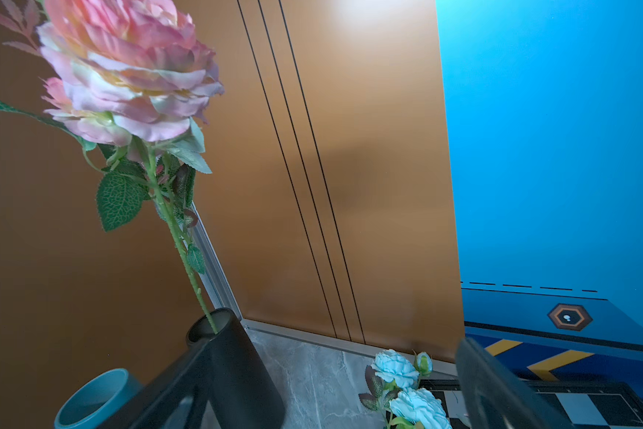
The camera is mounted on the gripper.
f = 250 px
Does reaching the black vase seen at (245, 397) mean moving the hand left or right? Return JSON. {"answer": "left"}
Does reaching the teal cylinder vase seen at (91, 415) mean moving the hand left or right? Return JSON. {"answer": "left"}
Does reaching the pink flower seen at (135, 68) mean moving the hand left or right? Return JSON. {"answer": "left"}
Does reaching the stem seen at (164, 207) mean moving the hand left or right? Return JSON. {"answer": "left"}
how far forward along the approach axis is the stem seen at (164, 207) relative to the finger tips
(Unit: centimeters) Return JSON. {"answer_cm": 13.6}
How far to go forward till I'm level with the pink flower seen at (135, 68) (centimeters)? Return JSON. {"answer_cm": 6.2}
